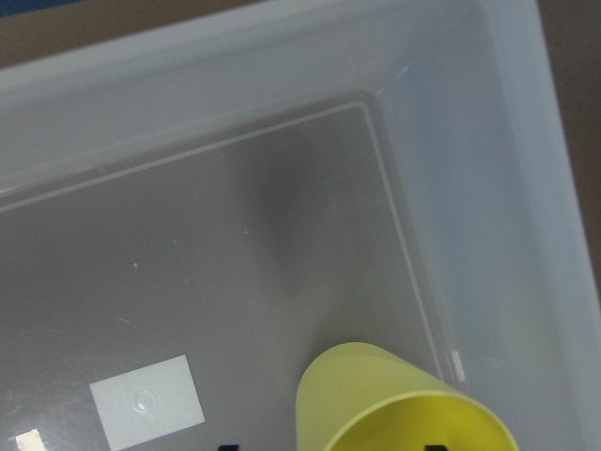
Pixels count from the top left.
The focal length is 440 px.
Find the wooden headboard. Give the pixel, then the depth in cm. wooden headboard not found
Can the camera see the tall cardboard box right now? no
Estimate the distance from the camera to the frosted white box located at (283, 56). (Unit: cm) Number only. 14.5
Estimate the distance from the camera to the point at (11, 295). (Unit: cm) Number only. 19.4
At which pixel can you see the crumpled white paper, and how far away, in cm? no crumpled white paper in view
Tell me which of the point at (163, 52) and the point at (177, 392) is more distant from the lens. point at (177, 392)
